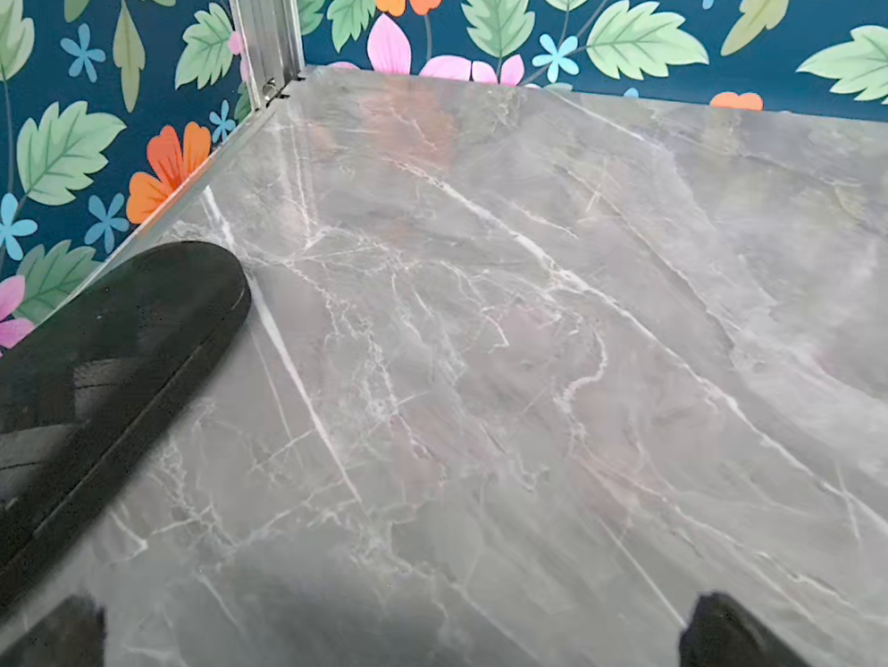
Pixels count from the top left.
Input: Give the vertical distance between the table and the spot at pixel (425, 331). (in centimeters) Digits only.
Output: 0.0
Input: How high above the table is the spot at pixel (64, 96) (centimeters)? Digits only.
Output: 5.4
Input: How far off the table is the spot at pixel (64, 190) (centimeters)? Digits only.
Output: 1.6
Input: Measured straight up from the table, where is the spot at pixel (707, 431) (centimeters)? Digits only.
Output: 0.0
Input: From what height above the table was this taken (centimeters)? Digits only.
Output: 18.5
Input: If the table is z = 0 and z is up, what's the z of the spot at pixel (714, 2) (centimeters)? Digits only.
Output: 5.6
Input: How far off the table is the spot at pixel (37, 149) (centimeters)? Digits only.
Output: 4.0
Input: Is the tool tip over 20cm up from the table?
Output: no
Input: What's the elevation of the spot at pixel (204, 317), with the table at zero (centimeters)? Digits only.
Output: 3.0
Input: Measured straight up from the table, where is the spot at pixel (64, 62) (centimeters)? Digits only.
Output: 6.8
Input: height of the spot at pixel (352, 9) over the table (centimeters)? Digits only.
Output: 3.3
